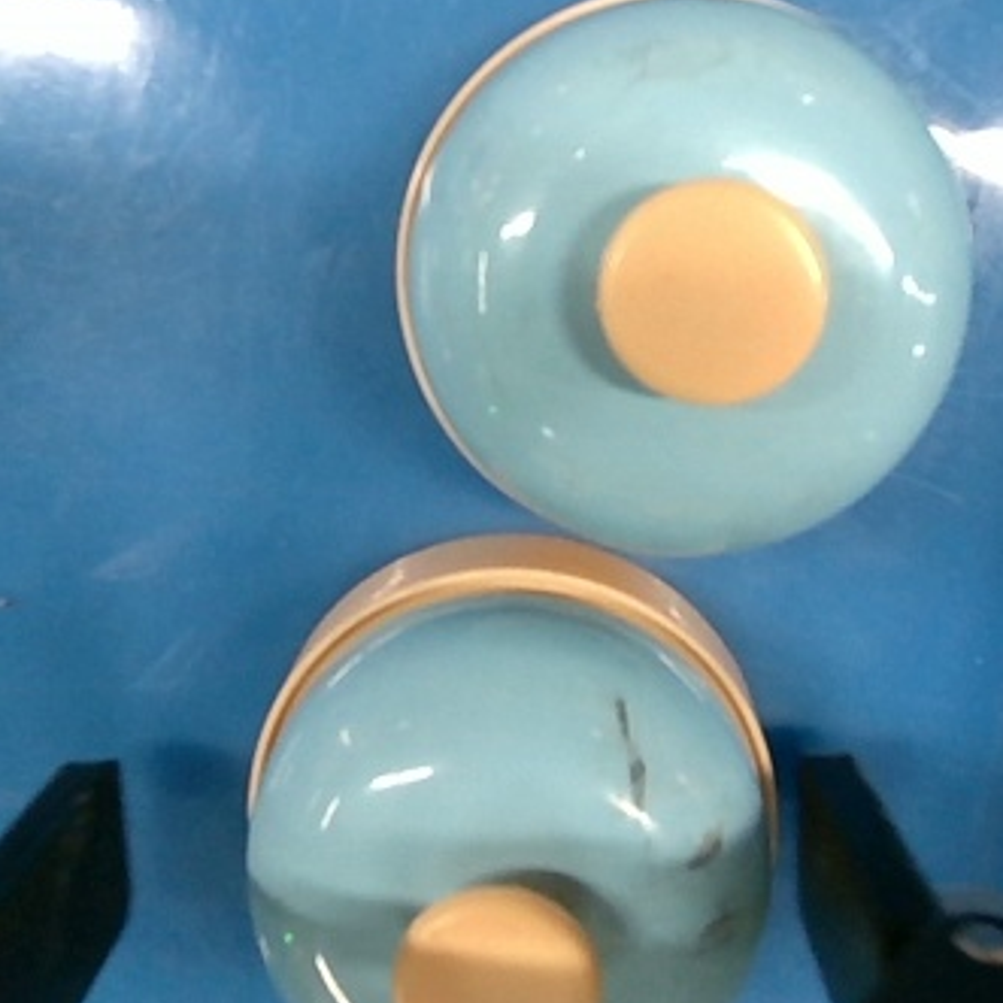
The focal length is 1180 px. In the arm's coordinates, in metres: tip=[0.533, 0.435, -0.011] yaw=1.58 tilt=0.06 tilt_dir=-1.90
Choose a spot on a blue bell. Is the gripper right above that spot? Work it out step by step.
Blue bell: pixel (516, 789)
Going straight down, the gripper lands at: (459, 780)
Error right in the picture ≈ 0.011 m
Error up in the picture ≈ 0.021 m
Picture right, in the arm's axes = (cos(yaw), sin(yaw)) = (cos(1.58), sin(1.58)) = (-0.009, 1.000)
Picture up, in the arm's axes = (-sin(yaw), cos(yaw)) = (-1.000, -0.009)
Move = error right * picture right + error up * picture up = 0.011 * (-0.009, 1.000) + 0.021 * (-1.000, -0.009) = (-0.021, 0.011) m
Goal = tip + move = (0.533, 0.435) + (-0.021, 0.011) = (0.512, 0.446) m
Distance to move = sqrt((-0.021)^2 + 0.011^2) = 0.024 m
Lined up (within 0.02 m)? 0.024 >= 0.02, so no
